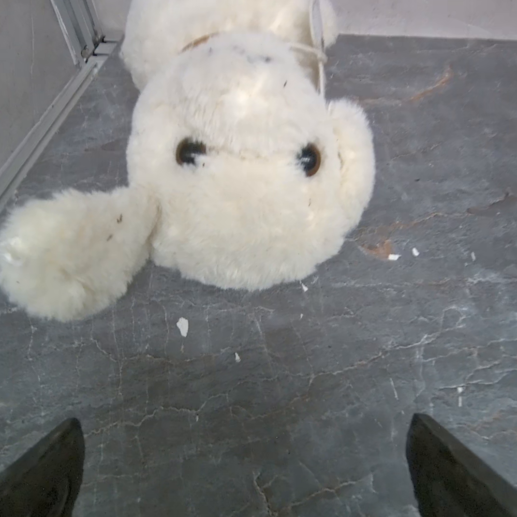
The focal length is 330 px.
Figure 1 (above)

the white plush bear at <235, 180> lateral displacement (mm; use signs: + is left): 4
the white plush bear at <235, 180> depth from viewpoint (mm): 138
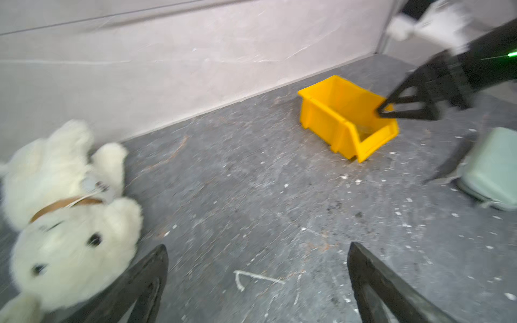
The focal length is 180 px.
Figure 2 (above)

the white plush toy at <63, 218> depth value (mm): 216
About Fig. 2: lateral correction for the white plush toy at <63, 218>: left
